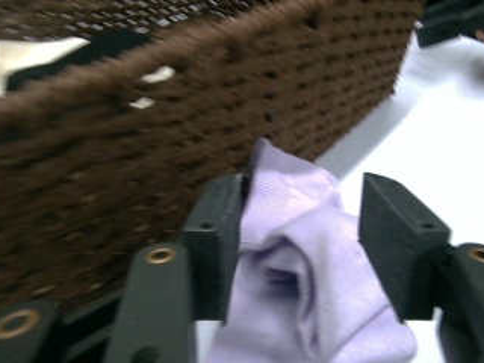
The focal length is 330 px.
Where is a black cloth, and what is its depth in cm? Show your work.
Location: (111, 41)
Opposite edges: (10, 77), (141, 33)
Apparent size = √((141 − 10)² + (77 − 33)²) = 138 px
True size ≈ 11.8 cm
Depth = focal length × true size ÷ apparent size = 330 × 11.8 ÷ 138 = 28.2 cm
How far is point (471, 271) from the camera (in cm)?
6.2
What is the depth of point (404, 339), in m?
0.130
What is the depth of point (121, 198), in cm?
12.2
